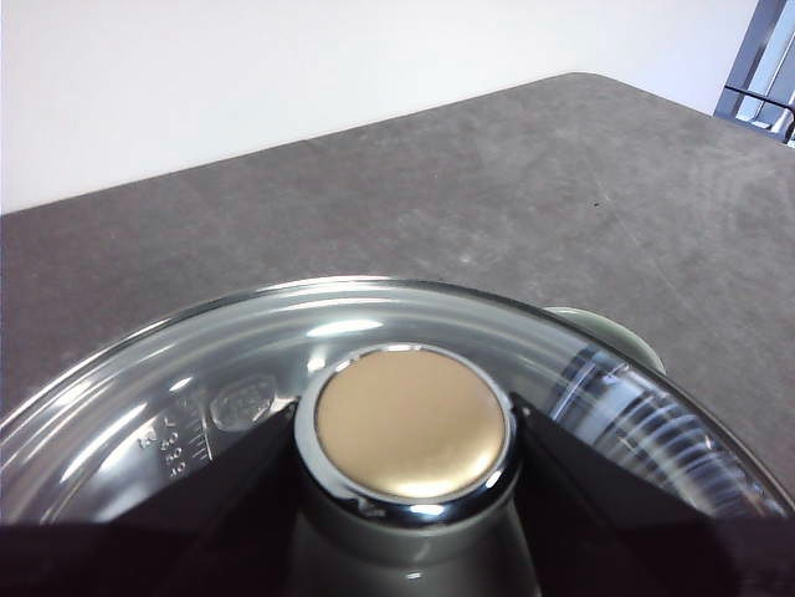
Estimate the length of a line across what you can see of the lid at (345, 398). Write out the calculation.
Physical span ≈ 17.7 cm
Endpoints: (27, 401), (685, 395)
Span in the image = √((685 − 27)² + (401 − 395)²) = 658 px
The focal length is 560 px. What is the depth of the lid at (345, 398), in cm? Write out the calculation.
Distance = focal length × physical span / span in the image = 560 × 17.7 / 658 = 15.1 cm
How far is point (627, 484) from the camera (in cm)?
8.9
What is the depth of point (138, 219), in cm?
50.8
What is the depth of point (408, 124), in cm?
71.6
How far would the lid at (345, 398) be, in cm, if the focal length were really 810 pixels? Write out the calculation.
Distance = focal length × physical span / span in the image = 810 × 17.7 / 658 = 21.8 cm
